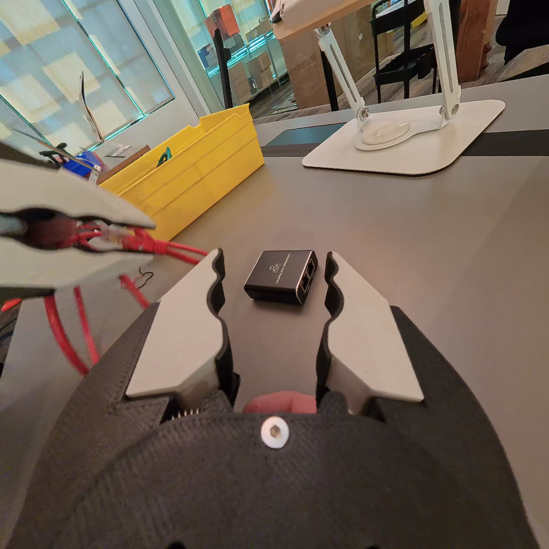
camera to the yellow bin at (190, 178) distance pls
38 centimetres
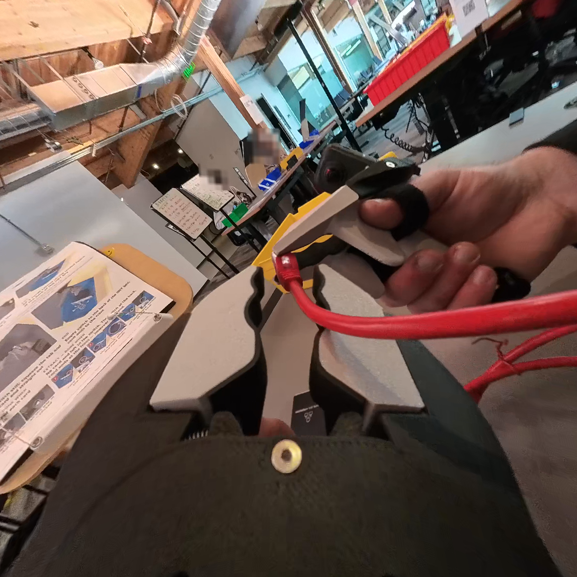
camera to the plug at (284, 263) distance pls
13 centimetres
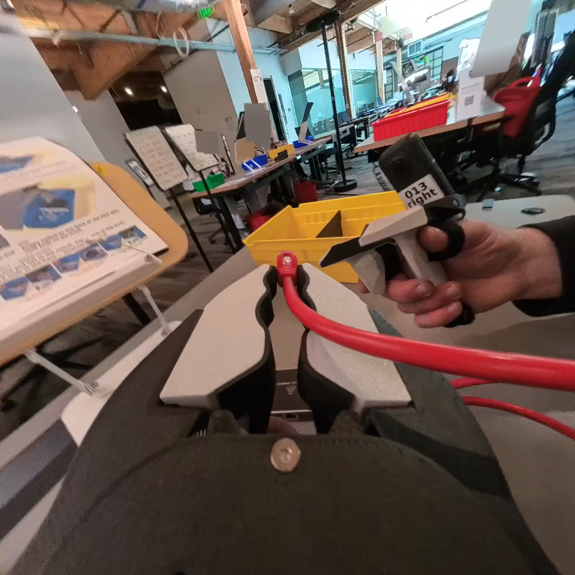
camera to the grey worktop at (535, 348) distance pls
26 centimetres
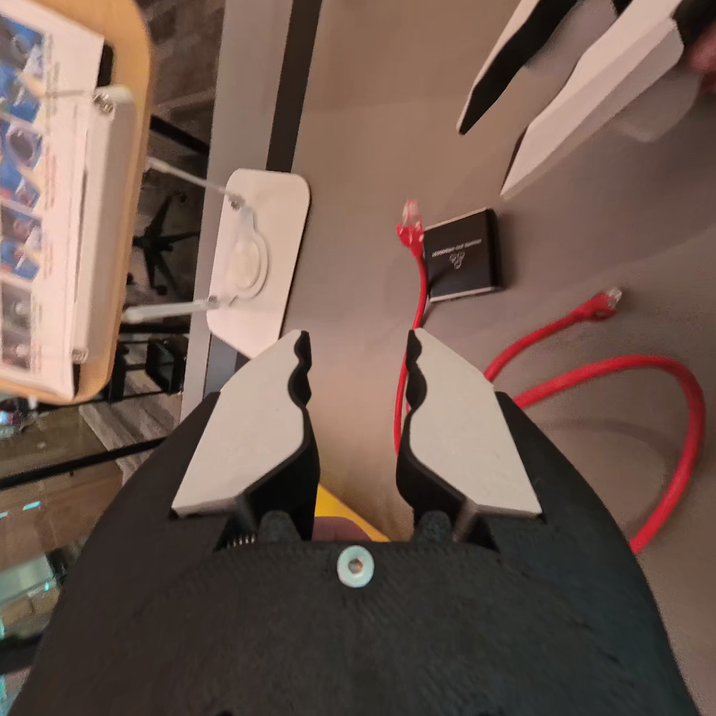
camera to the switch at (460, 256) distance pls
22 centimetres
